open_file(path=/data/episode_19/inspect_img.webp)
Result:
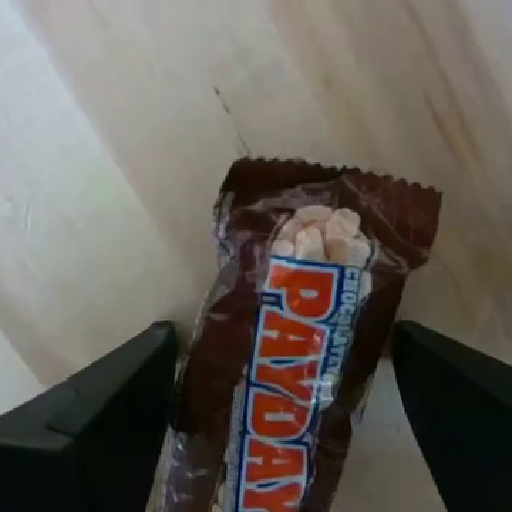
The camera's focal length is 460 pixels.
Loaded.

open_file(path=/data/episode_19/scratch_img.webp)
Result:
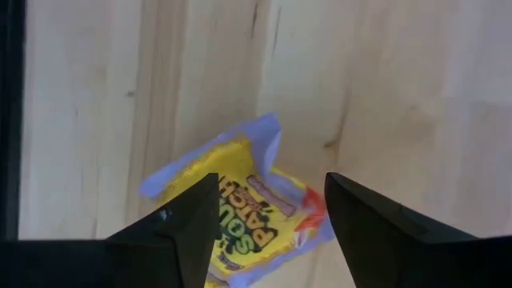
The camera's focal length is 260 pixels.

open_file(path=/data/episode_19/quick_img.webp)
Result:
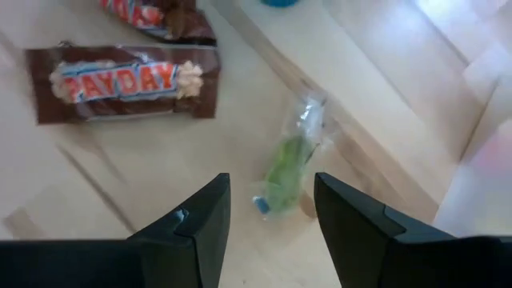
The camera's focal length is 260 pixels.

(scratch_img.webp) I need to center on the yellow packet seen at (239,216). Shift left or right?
My answer: left.
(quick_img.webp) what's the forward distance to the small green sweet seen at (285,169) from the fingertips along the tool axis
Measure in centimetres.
Estimated 4.0 cm.
